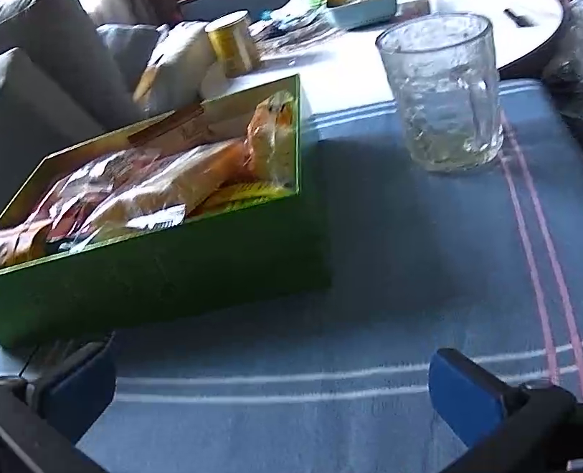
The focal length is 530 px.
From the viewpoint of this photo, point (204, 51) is 1.10 m away.
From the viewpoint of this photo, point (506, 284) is 0.28 m away.
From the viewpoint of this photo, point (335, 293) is 0.31 m away.
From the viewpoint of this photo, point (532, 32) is 0.79 m away.
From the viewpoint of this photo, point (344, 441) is 0.23 m away.
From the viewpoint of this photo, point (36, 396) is 0.09 m away.
